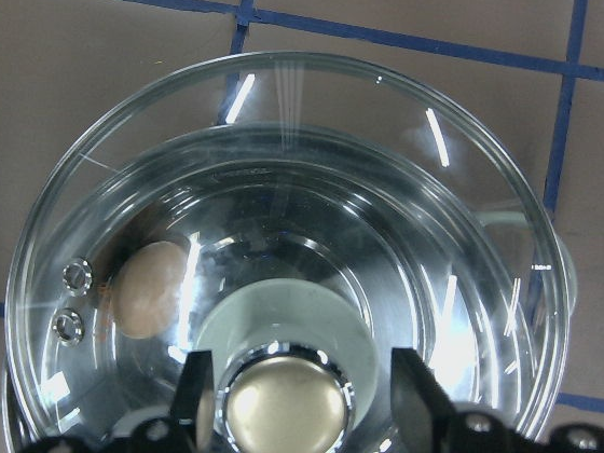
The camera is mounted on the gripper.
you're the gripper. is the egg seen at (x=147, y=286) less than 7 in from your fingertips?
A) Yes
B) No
A

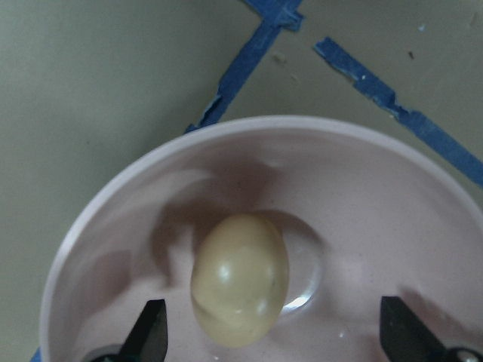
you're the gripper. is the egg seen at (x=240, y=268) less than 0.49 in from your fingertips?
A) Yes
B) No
B

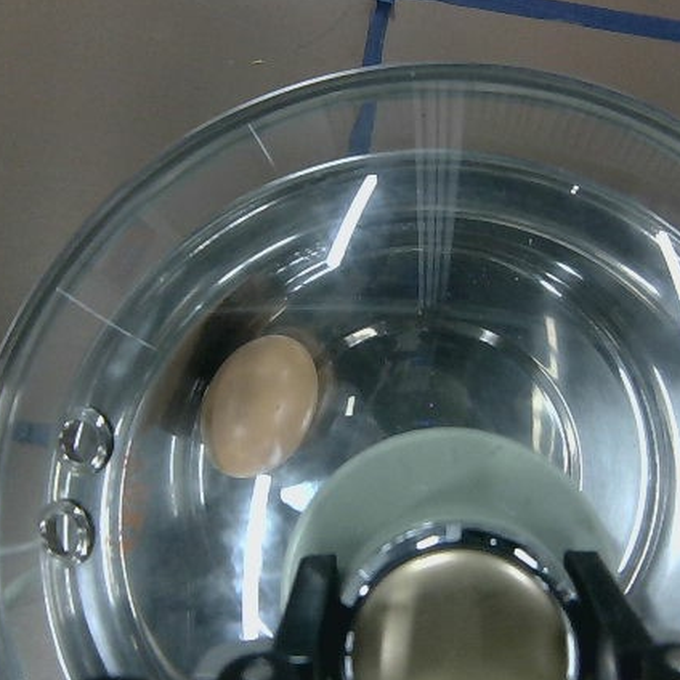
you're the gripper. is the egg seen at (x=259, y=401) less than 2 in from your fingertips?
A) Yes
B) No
B

